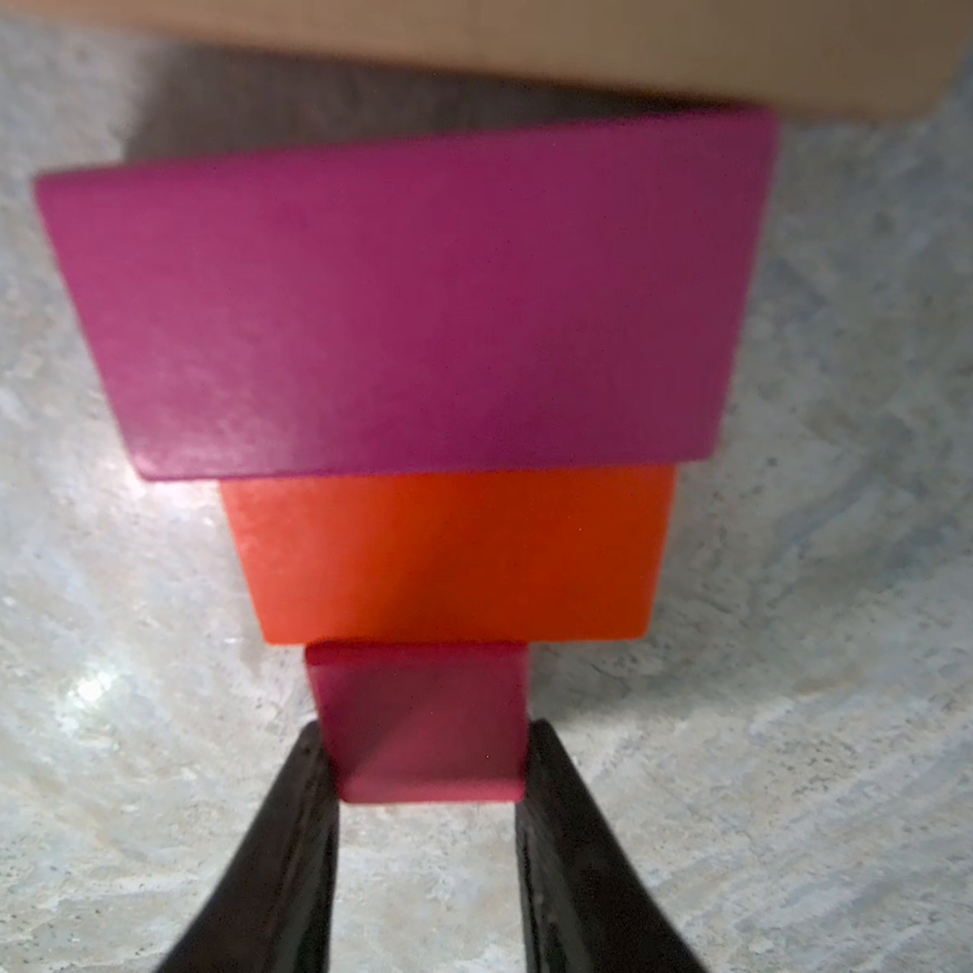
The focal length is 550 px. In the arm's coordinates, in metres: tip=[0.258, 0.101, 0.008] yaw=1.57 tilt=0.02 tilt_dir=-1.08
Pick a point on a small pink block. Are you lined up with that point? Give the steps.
Small pink block: pixel (418, 725)
Spot straight below the gripper: (422, 793)
Error right in the picture ≈ -0.001 m
Error up in the picture ≈ 0.021 m
Picture right, in the arm's axes = (cos(yaw), sin(yaw)) = (cos(1.57), sin(1.57)) = (0.001, 1.000)
Picture up, in the arm's axes = (-sin(yaw), cos(yaw)) = (-1.000, 0.001)
Move = error right × picture right + error up × picture up = -0.001 × (0.001, 1.000) + 0.021 × (-1.000, 0.001) = (-0.021, -0.001) m
Goal = tip + move = (0.258, 0.101) + (-0.021, -0.001) = (0.237, 0.100) m
Length of the move = √((-0.021)² + (-0.001)²) = 0.021 m
Lined up (within 0.02 m)? 0.021 ≥ 0.02, so no
